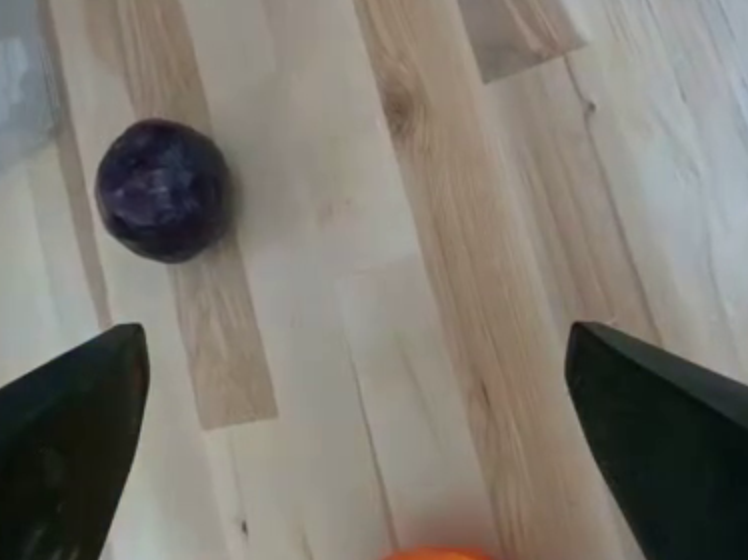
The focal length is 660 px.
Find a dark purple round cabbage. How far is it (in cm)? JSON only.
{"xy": [163, 181], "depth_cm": 27.9}
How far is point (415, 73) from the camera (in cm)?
27.9
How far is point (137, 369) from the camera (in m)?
0.100
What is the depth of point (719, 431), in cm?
7.3
